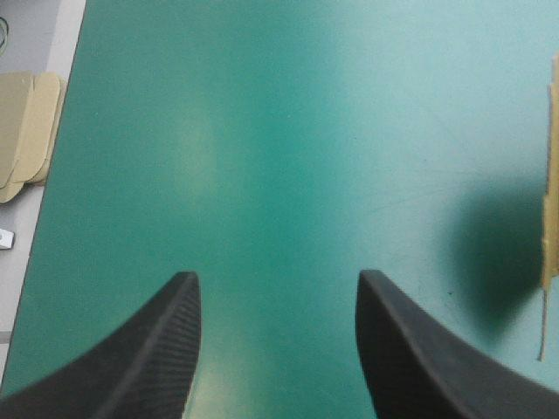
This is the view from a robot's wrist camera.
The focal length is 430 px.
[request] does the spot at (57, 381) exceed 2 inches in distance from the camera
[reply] Yes.
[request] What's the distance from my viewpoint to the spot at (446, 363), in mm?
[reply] 74
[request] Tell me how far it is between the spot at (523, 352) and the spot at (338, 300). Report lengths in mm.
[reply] 140
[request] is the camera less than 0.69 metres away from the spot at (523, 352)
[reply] Yes.
